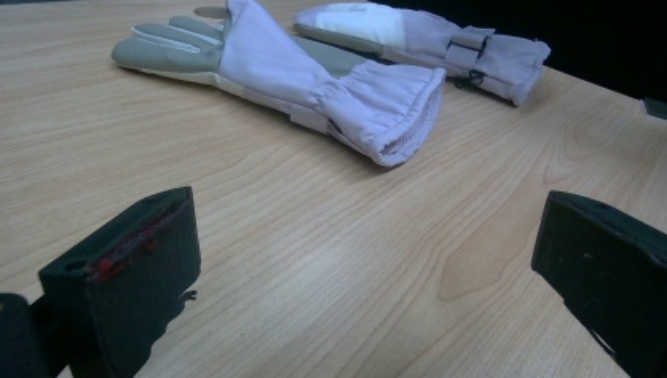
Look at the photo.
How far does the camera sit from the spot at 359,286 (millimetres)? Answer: Roughly 144 millimetres.
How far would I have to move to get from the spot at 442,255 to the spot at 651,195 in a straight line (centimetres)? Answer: They're about 17.3 centimetres apart.
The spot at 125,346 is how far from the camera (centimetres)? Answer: Depth: 6.3 centimetres.
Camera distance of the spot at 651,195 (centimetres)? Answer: Depth: 22.8 centimetres.
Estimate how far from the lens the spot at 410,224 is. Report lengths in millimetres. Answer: About 178 millimetres from the camera.
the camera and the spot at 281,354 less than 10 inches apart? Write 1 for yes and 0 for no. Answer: 1
